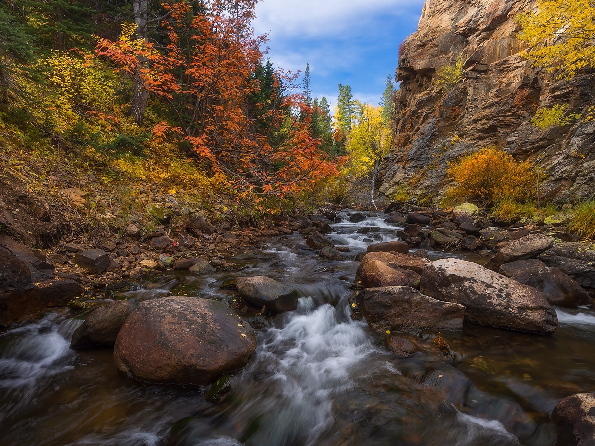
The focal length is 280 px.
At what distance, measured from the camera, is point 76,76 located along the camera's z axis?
10.2 metres

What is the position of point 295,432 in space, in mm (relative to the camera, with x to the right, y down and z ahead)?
(-4, 2364, 3171)

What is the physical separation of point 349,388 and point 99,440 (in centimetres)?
273

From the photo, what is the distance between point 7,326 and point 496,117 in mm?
24162

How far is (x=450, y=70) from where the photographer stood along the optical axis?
2395 cm

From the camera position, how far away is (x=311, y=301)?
581 centimetres

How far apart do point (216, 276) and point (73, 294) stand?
2.58 metres

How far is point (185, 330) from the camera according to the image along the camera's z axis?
3.77 meters

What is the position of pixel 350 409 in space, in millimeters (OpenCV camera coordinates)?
(633, 2192, 3257)

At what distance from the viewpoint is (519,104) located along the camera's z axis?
55.9 feet

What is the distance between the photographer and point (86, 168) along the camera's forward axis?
324 inches

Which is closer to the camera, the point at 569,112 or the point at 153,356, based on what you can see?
the point at 153,356

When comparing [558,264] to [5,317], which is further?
[558,264]

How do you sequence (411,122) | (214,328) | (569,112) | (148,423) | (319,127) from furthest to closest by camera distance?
(319,127) → (411,122) → (569,112) → (214,328) → (148,423)

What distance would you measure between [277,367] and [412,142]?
2647 cm

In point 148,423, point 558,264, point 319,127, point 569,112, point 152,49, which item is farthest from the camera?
point 319,127

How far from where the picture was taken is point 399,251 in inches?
319

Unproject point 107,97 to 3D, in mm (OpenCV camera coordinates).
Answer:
(-6883, -4581, 10788)

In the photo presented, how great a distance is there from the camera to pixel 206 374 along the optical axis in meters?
3.57

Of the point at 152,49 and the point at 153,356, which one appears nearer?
the point at 153,356

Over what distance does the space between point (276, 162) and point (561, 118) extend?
14.8m

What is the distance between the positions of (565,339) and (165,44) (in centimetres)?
1763

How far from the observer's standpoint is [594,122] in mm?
11164
